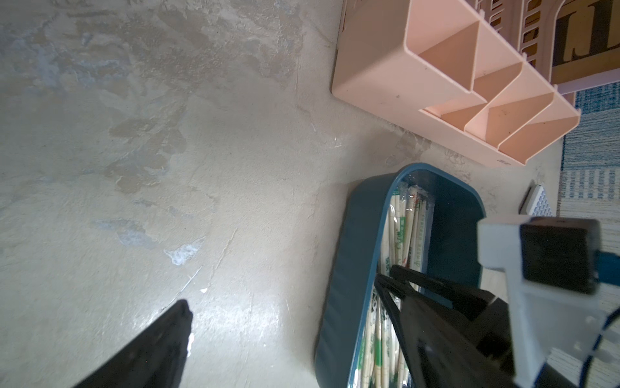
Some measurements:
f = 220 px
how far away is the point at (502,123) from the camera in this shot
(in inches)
11.2

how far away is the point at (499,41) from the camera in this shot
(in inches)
7.5

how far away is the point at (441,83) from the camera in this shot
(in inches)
6.7

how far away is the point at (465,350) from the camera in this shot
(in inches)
2.6

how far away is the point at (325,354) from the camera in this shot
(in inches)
7.8

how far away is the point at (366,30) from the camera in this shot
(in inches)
7.3

